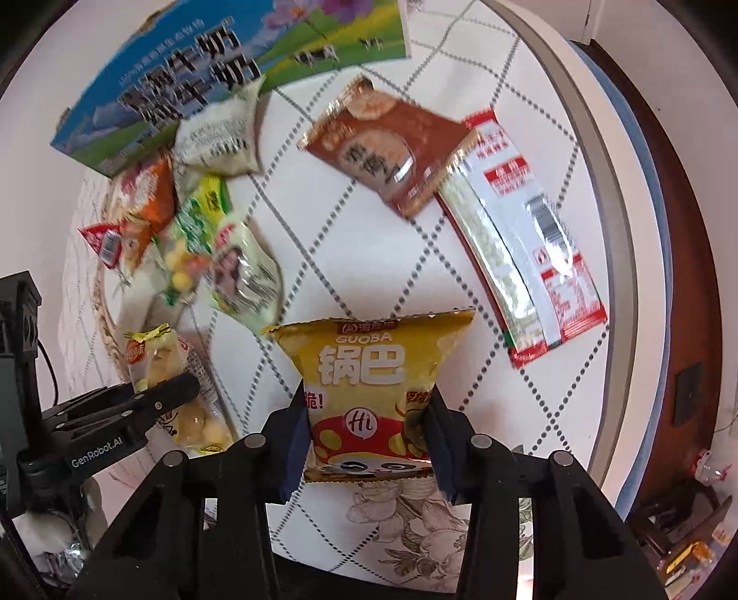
Input: Is pixel column 516, row 362 nearer to the point the photo was taken from than the yellow guoba bag near column 373, row 369? Write 1 for yes and 0 for no.
Output: 0
Input: Guess how far the brown packet near column 387, row 147 is from the lens. Measure in centimetres. Round it.
Output: 12 cm
Input: What is the distance between the brown packet near column 387, row 147 and the long red-and-white sachet near column 526, row 258, measured point to point? Measure in centimetres. Round it.
Output: 8 cm
Input: What's the camera's distance to pixel column 568, row 160? Measure in centimetres. Round it.
Output: 10 cm
Input: Camera-to-long red-and-white sachet near column 526, row 258 range? Measure in centimetres. Round it.
Output: 11 cm
